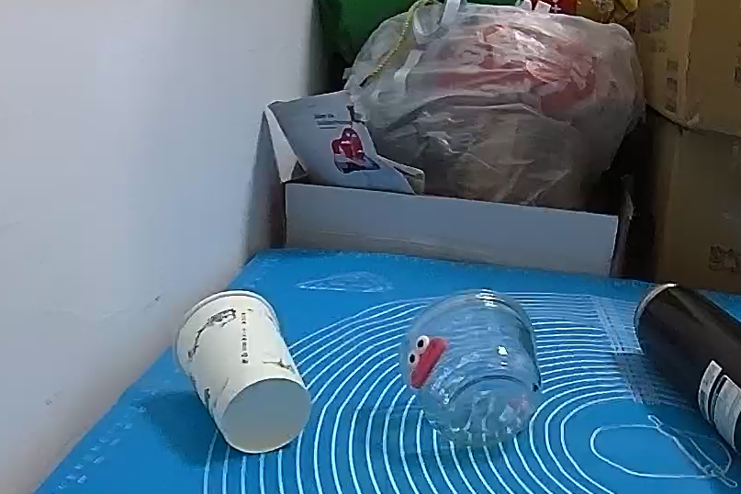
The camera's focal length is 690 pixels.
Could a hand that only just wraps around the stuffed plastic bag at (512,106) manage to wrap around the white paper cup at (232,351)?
yes
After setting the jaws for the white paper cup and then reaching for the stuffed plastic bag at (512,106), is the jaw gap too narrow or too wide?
too narrow
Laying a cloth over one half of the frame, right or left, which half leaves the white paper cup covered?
left
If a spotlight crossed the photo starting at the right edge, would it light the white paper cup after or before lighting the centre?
after
